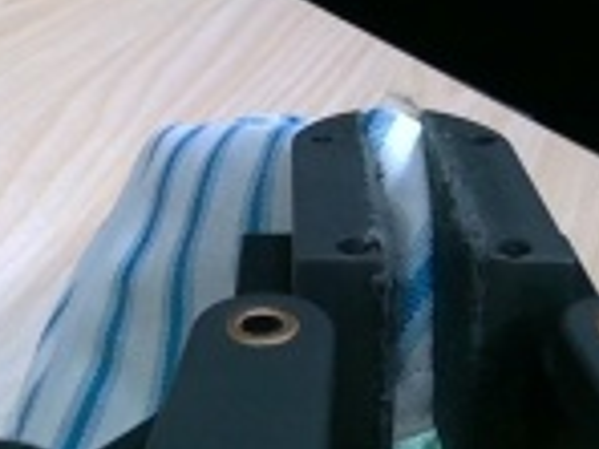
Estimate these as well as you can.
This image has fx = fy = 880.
Prompt: Is the gap between the camera and pixel [200, 22] smaller than 0.6 m?
Response: Yes.

Prompt: Is the gap between the camera and pixel [54, 204] smaller than 0.5 m?
Response: Yes.

Prompt: Is the gap between the camera and pixel [58, 196] smaller than 0.42 m?
Response: Yes.

Prompt: Is the gap between the camera and pixel [366, 325] smaller than 0.1 m?
Response: Yes.

